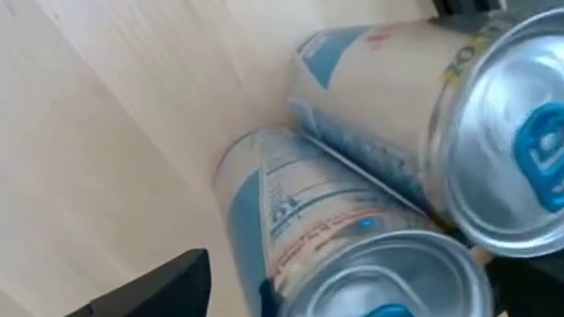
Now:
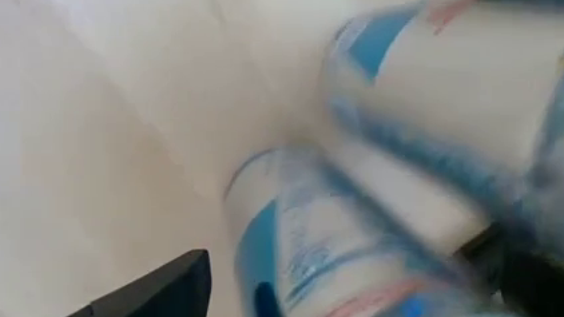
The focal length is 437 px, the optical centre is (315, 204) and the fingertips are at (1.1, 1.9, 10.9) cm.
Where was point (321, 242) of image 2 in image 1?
[295, 195]
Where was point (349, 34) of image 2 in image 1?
[310, 48]
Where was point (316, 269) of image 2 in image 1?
[291, 211]
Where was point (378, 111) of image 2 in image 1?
[328, 111]
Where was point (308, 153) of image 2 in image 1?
[281, 132]
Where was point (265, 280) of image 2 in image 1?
[252, 228]
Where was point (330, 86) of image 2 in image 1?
[295, 89]
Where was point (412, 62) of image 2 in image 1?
[353, 74]
